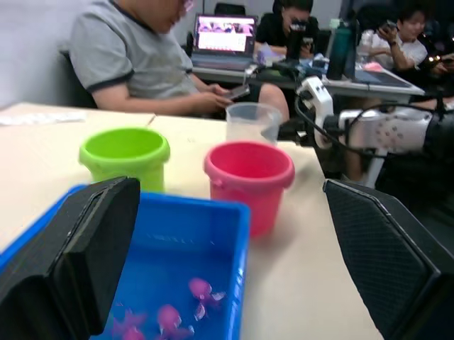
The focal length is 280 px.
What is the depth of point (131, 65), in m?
0.907
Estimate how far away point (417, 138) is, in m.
0.387
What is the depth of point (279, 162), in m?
0.398
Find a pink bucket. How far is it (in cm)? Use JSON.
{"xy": [237, 180], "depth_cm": 31.8}
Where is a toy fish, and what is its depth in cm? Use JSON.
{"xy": [169, 320], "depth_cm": 24.5}
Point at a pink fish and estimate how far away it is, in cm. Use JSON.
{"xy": [201, 288], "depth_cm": 27.6}
